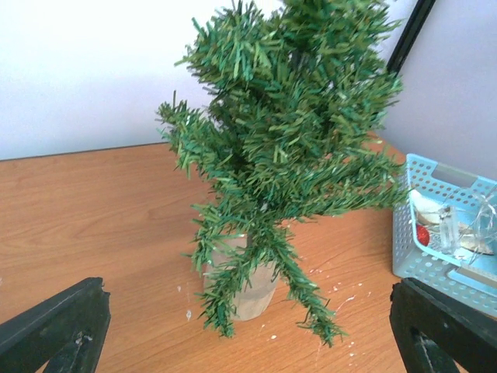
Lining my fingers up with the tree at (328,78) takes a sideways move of 51 mm right.
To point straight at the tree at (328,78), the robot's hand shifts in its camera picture up.
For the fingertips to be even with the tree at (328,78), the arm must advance 139 mm.
